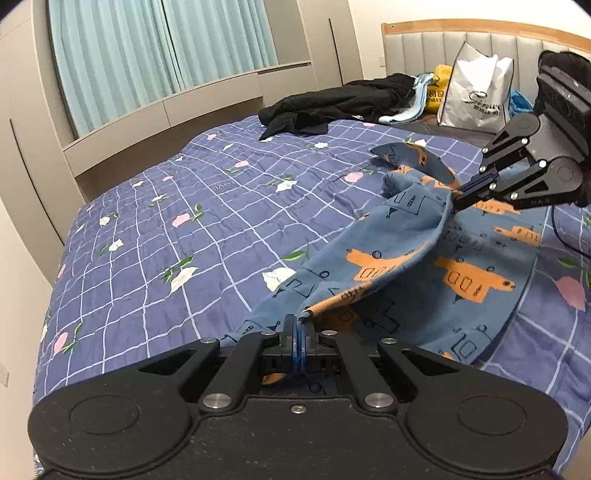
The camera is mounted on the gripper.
For the surface at (258, 50) and the surface at (205, 182), which is farther from the camera?
a. the surface at (258, 50)
b. the surface at (205, 182)
Answer:
a
I'd like the distance from the camera to the surface at (251, 280).
a. 66.3 cm
b. 33.4 cm
Answer:
b
The surface at (209, 165) further away than the surface at (253, 378)?
a. Yes
b. No
Answer:
a
